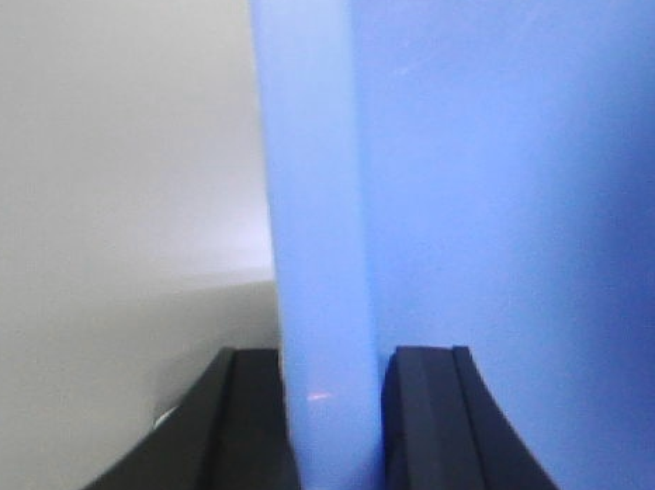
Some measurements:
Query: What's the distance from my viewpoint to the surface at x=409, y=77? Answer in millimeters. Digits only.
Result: 157
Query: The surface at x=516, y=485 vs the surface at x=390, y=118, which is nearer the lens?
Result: surface at x=516, y=485
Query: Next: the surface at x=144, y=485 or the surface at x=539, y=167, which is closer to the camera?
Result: surface at x=144, y=485
